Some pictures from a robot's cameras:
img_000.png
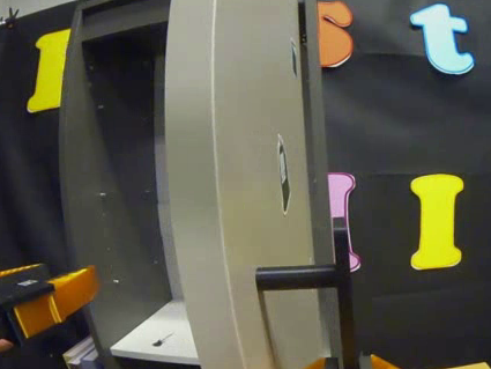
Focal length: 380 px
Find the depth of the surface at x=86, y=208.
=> 0.385 metres
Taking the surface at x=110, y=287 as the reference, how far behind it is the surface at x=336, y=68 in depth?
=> 0.302 metres
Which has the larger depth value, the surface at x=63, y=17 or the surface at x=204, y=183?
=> the surface at x=63, y=17
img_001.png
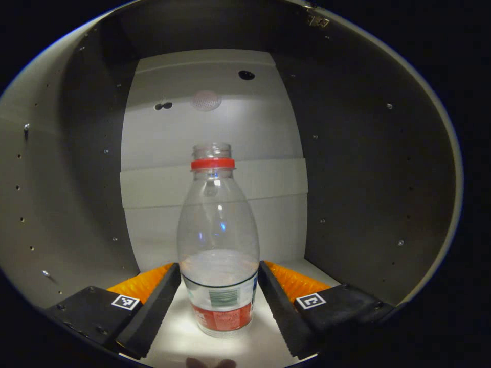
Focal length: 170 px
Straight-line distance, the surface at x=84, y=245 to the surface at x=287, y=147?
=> 0.377 metres
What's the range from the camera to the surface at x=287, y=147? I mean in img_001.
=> 0.307 metres
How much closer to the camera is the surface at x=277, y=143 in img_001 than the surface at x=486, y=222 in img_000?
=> 0.318 metres
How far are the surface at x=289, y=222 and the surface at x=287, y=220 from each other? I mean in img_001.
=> 0.006 metres
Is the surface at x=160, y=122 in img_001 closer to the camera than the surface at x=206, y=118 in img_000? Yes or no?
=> no
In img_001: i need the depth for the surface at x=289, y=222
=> 0.303 metres
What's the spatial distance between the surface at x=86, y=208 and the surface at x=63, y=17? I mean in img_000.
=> 0.869 metres
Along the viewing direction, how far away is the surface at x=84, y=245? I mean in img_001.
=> 0.112 metres
